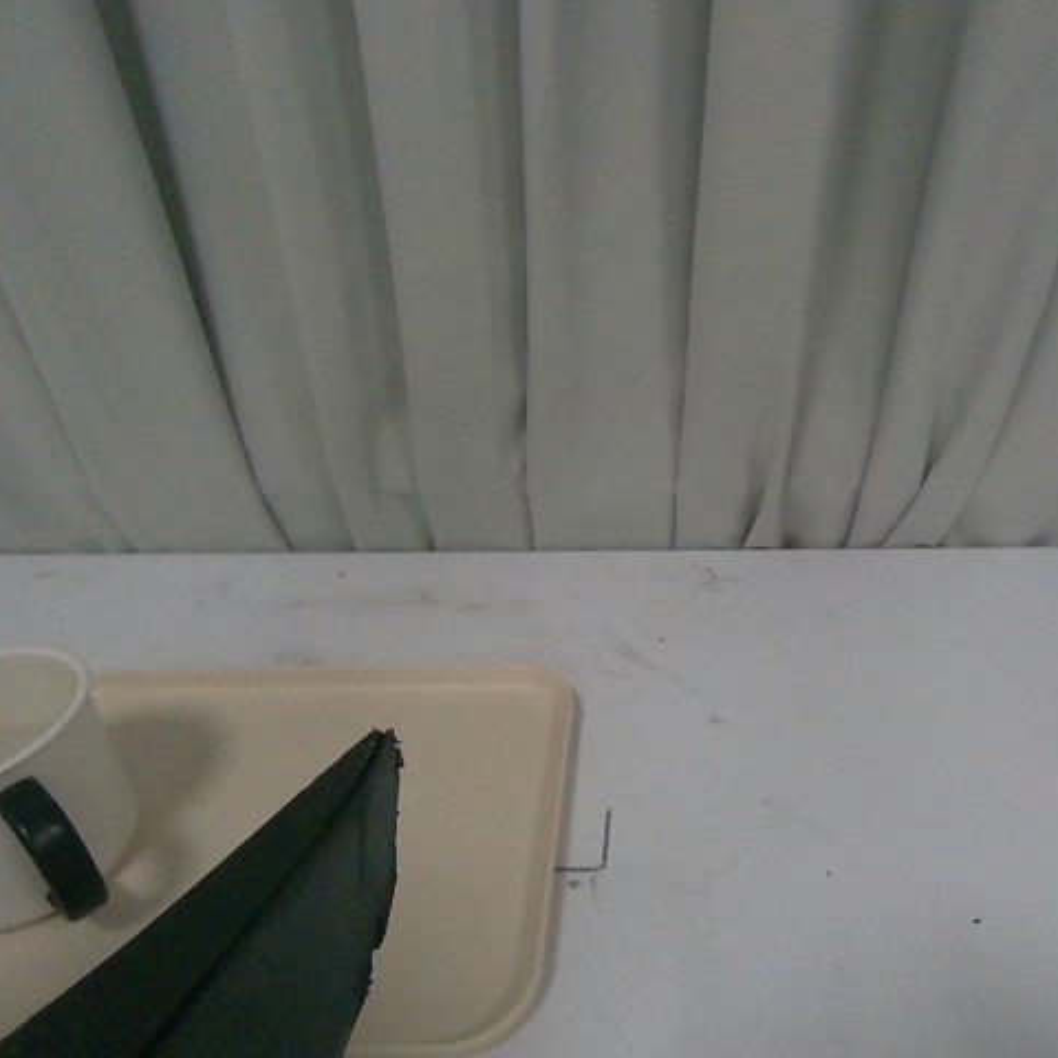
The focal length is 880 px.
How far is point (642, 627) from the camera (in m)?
0.557
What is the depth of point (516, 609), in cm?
57.4
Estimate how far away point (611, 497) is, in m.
0.602
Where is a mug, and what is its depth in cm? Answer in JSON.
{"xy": [40, 803], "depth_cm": 33.7}
